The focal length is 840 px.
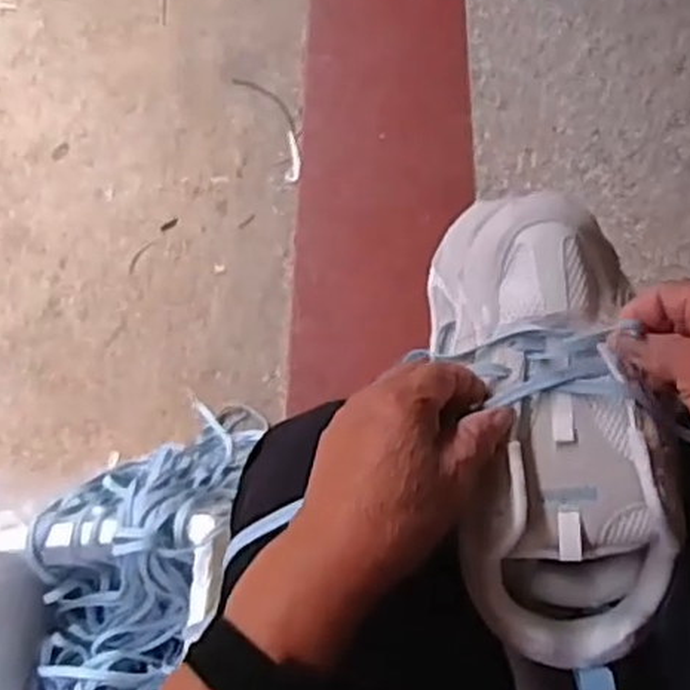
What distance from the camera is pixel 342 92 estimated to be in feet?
3.436

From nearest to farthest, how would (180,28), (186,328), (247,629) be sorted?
(247,629), (186,328), (180,28)

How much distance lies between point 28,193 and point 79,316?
21.3cm

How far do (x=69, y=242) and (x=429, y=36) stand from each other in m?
0.530

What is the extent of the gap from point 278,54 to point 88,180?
11.75 inches

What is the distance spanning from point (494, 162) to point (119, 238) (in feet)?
1.571

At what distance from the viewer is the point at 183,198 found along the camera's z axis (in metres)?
1.089

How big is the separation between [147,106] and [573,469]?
910 millimetres

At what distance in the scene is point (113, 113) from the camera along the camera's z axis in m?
1.161

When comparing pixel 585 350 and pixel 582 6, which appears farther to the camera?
pixel 582 6

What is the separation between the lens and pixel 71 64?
121.4 cm

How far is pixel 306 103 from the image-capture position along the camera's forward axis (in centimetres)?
105.3

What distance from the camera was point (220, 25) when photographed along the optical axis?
46.00 inches

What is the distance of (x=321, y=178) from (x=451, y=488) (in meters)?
0.694

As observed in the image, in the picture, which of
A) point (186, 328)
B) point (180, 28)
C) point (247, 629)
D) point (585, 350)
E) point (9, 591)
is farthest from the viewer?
point (180, 28)

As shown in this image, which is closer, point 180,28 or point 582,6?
point 582,6

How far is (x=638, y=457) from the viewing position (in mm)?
406

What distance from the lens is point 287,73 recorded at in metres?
1.104

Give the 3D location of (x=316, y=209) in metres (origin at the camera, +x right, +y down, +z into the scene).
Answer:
(-0.030, -0.165, 1.012)

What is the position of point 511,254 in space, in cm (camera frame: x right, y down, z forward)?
(9.4, -5.2, 46.3)

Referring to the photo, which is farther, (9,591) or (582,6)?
(582,6)

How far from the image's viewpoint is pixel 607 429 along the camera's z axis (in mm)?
421

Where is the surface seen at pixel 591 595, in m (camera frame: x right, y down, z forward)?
(0.131, 0.129, 0.450)
